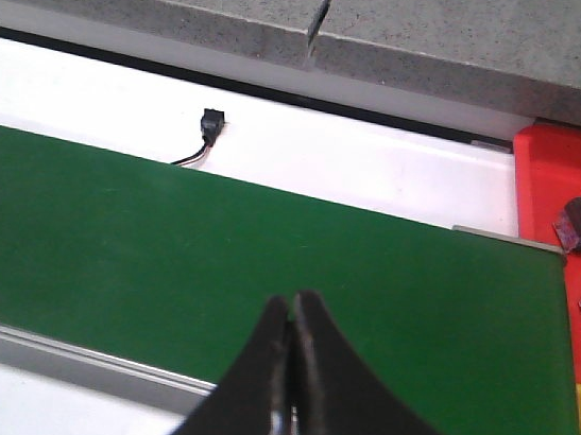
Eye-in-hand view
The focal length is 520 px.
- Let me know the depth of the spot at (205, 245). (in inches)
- roughly 13.8 in
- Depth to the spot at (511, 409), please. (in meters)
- roughly 0.299 m
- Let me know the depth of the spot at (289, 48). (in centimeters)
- roughly 48.2 cm
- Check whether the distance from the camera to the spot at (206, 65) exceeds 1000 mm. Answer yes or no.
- no
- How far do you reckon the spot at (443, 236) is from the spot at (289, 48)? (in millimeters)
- roughly 232 mm
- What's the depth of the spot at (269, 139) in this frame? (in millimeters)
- roughly 513 mm
